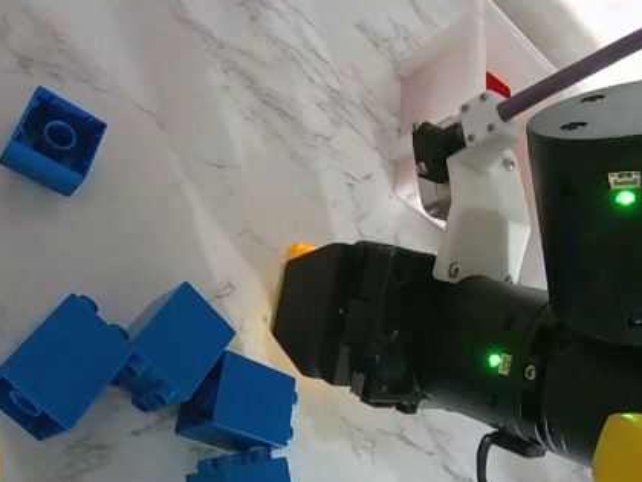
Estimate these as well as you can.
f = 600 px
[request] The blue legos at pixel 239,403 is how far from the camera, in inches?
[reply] 9.6 inches
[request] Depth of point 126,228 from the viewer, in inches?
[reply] 10.7 inches
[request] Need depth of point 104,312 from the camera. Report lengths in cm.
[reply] 25.1 centimetres
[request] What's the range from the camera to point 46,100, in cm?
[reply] 24.3 centimetres
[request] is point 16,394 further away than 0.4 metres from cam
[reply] no
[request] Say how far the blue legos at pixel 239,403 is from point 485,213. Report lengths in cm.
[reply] 12.7 centimetres
